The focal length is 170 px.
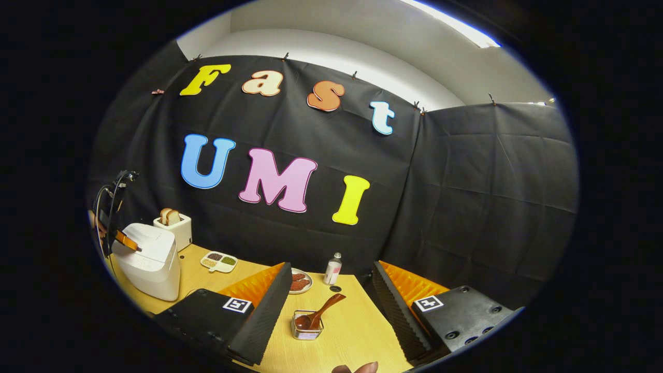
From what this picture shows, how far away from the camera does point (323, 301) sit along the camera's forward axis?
505 mm

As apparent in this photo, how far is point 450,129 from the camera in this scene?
2.720 ft

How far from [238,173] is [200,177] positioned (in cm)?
22.5

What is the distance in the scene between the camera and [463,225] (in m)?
0.611

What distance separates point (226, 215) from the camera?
720 millimetres

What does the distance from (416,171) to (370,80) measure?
0.920 meters

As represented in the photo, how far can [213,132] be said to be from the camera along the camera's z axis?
651 millimetres

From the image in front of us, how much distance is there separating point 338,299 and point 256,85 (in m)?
1.182

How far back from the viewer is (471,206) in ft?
1.987

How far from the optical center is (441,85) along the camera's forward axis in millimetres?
1425

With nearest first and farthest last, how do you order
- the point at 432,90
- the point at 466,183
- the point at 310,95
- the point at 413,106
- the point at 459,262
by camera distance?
the point at 459,262, the point at 466,183, the point at 310,95, the point at 413,106, the point at 432,90

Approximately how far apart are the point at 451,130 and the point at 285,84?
1111 millimetres

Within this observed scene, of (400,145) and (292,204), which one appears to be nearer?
(292,204)

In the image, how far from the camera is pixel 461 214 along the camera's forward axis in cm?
64.4

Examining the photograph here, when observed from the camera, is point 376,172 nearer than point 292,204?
No

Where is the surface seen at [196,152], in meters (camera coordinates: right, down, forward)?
(-0.710, -0.224, 0.622)

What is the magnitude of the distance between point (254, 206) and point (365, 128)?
2.688 ft

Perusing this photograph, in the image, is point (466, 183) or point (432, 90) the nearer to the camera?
point (466, 183)

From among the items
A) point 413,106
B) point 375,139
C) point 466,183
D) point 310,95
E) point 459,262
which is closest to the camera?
point 459,262

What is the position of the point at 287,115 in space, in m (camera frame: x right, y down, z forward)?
(-0.236, -0.454, 0.778)

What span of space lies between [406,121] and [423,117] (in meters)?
0.203

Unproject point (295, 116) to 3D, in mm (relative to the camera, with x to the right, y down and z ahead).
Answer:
(-196, -448, 795)

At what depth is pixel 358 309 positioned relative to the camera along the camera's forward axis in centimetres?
47.5
